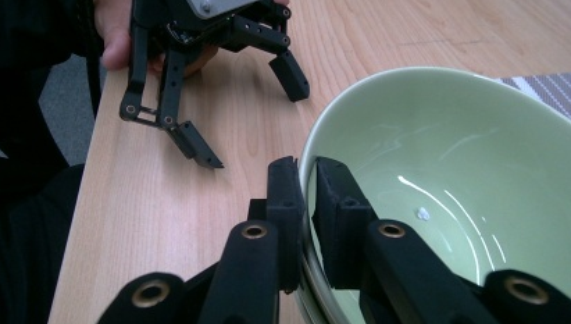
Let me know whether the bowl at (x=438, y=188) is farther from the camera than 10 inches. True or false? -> False.
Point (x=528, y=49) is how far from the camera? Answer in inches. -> I'd say 12.6 inches.
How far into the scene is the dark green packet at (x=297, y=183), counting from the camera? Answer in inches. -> There isn't a dark green packet in this view.
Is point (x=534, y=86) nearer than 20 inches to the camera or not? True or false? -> True.
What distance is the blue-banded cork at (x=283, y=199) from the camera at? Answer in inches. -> There isn't a blue-banded cork in this view.
